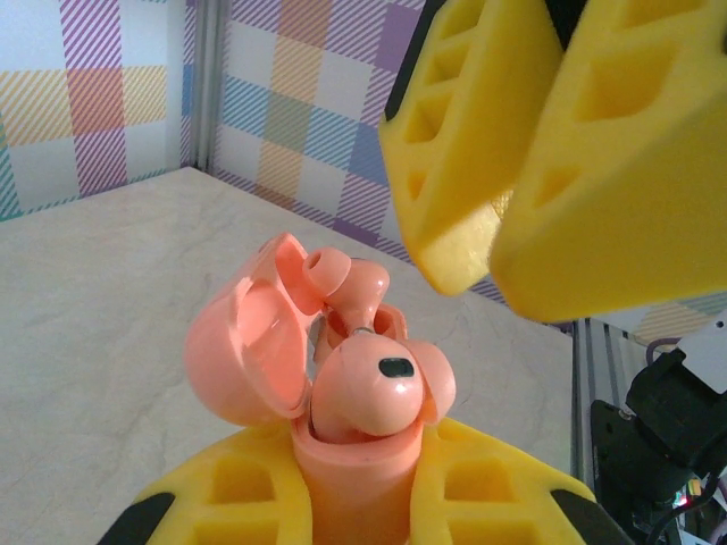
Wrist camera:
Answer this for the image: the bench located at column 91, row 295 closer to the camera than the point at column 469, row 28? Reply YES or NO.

NO.

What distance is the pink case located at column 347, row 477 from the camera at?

Around 6.6 cm.

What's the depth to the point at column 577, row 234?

5.4 cm, roughly.

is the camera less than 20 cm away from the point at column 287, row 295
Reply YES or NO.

YES.

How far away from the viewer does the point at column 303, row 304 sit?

Approximately 8.8 cm.

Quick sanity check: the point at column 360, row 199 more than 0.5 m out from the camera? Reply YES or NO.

YES.

